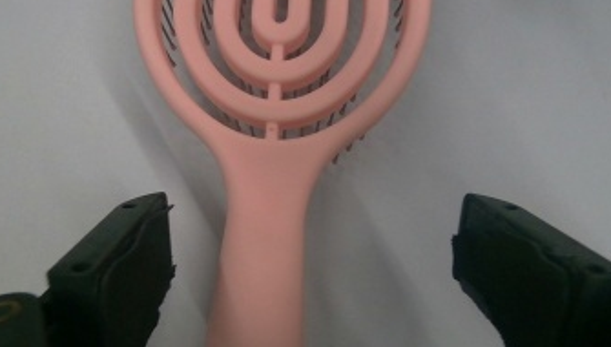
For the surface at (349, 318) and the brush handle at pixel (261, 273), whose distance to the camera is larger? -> Of the surface at (349, 318) and the brush handle at pixel (261, 273), the one sitting further away is the surface at (349, 318).
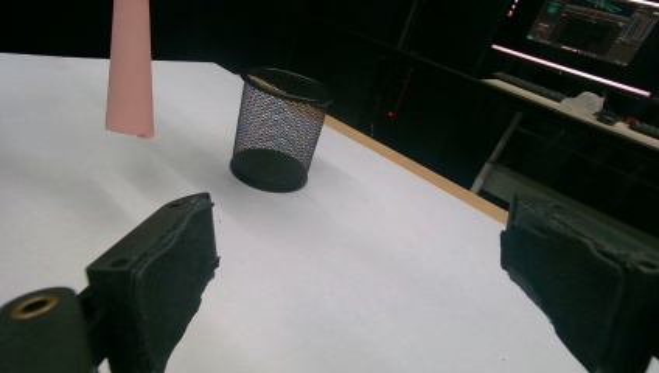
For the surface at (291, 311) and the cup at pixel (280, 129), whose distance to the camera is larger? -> Of the surface at (291, 311) and the cup at pixel (280, 129), the one sitting further away is the cup at pixel (280, 129).
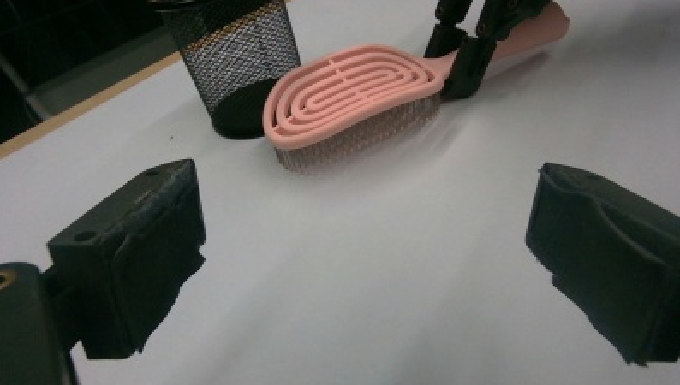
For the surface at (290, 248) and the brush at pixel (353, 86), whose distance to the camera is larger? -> Of the surface at (290, 248) and the brush at pixel (353, 86), the one sitting further away is the brush at pixel (353, 86).
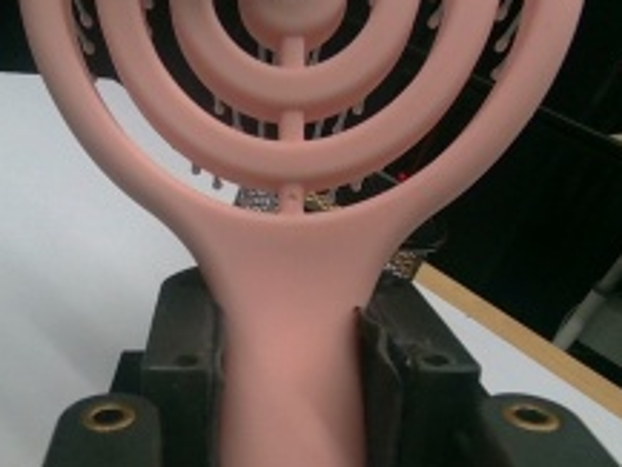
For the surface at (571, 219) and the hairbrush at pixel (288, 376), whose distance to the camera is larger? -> Of the surface at (571, 219) and the hairbrush at pixel (288, 376), the one sitting further away is the surface at (571, 219).
